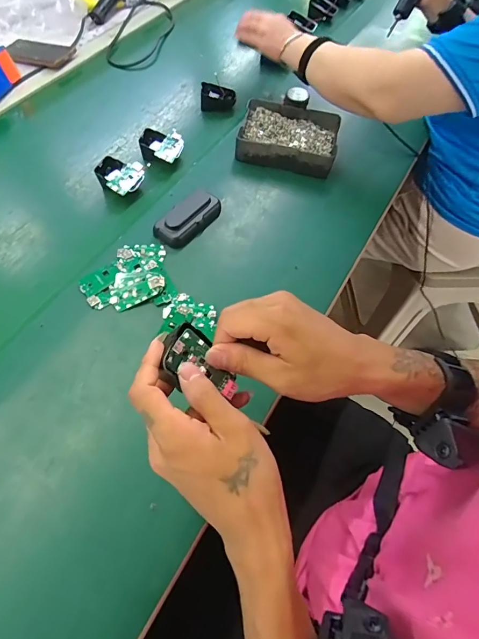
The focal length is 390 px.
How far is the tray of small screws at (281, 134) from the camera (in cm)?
66.4
